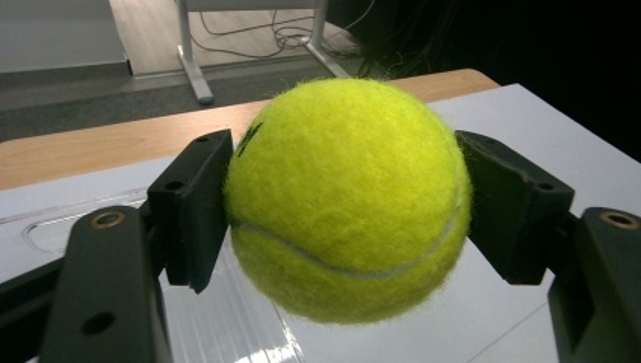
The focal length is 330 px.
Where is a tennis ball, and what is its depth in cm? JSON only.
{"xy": [348, 188], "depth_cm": 7.4}
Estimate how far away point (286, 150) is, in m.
0.080
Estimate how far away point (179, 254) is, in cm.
8.0
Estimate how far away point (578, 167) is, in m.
0.469
